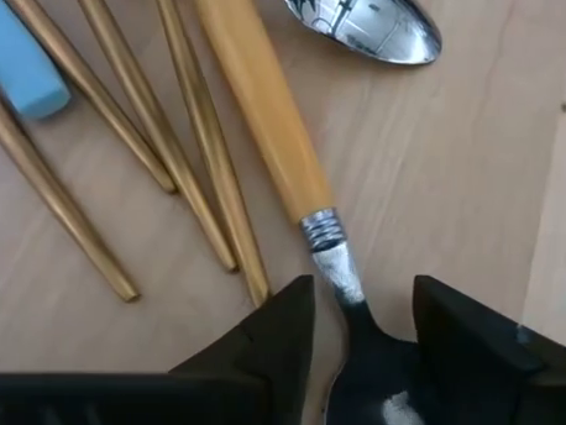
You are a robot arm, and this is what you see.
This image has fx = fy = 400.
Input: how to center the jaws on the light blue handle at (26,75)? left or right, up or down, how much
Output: In the wrist camera view, aligning the jaws with the light blue handle at (26,75) takes a move of 9.0 cm to the left and 5.5 cm up.
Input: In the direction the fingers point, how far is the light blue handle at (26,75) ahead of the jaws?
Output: Counting only the direction the gripper points, the light blue handle at (26,75) is ahead of the jaw tips by 1.6 cm.
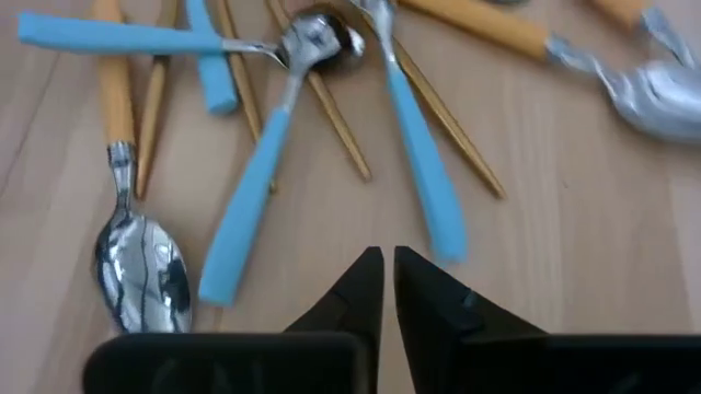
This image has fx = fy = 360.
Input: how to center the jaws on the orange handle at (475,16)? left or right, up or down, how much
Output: In the wrist camera view, aligning the jaws with the orange handle at (475,16) takes a move of 5.0 cm to the right and 7.9 cm up.
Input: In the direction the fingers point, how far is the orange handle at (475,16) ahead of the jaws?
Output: Counting only the direction the gripper points, the orange handle at (475,16) is ahead of the jaw tips by 10.0 cm.
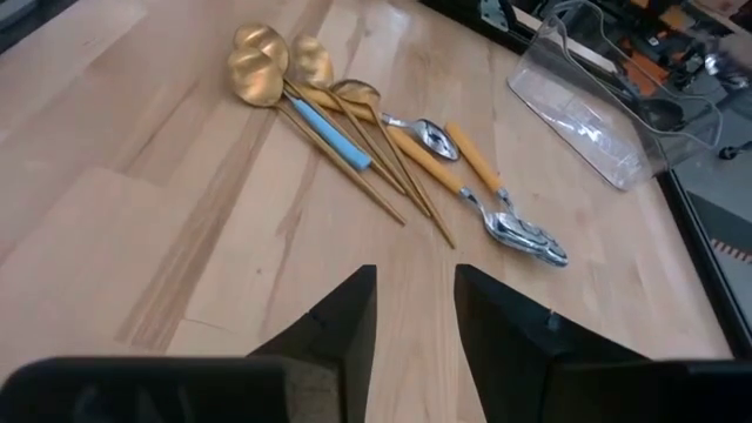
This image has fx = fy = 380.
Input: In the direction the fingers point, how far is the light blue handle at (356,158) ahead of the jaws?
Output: Counting only the direction the gripper points, the light blue handle at (356,158) is ahead of the jaw tips by 23.1 cm.
